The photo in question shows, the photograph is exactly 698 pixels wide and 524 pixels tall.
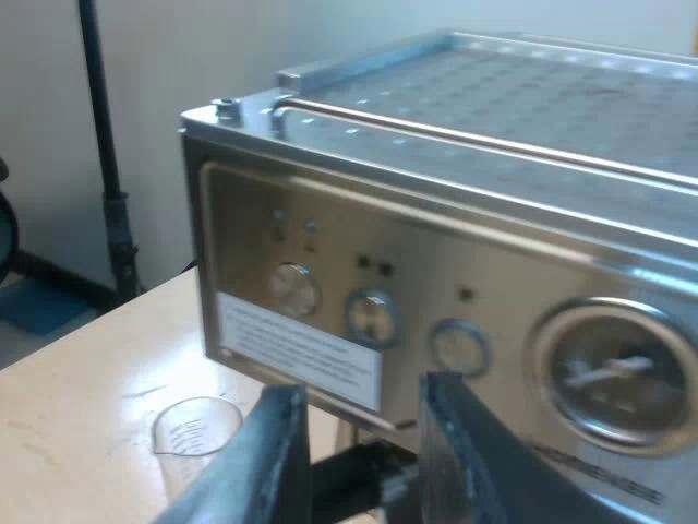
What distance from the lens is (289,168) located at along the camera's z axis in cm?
20.8

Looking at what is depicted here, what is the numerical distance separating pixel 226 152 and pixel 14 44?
1.633m

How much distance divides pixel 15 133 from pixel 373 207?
5.901 feet

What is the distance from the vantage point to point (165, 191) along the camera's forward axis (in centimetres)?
152.9

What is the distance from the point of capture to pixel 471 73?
0.304 metres

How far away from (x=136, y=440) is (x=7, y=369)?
0.163 metres

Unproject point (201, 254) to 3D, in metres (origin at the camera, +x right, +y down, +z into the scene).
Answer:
(-0.058, -0.007, 0.247)

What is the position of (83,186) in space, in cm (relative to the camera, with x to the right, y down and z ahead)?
(-68.6, -21.9, 167.3)

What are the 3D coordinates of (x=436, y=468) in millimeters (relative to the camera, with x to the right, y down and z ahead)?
(10, 24, 83)

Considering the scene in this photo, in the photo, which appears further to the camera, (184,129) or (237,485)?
(184,129)

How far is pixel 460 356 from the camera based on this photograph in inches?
7.93

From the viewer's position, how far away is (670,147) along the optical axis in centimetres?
22.1

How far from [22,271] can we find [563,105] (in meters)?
2.048

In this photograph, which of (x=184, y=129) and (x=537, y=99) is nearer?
(x=184, y=129)

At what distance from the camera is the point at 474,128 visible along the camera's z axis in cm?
22.6

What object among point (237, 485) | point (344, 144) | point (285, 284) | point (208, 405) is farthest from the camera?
point (208, 405)

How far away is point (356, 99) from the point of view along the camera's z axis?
0.254 metres

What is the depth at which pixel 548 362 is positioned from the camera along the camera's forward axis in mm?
187

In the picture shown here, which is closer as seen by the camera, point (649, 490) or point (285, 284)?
point (649, 490)

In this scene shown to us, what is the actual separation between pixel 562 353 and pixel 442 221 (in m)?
0.049

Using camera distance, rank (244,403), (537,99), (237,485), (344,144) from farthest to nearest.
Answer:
(244,403), (537,99), (344,144), (237,485)

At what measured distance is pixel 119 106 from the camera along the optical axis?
58.49 inches

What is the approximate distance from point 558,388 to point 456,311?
3.6 cm
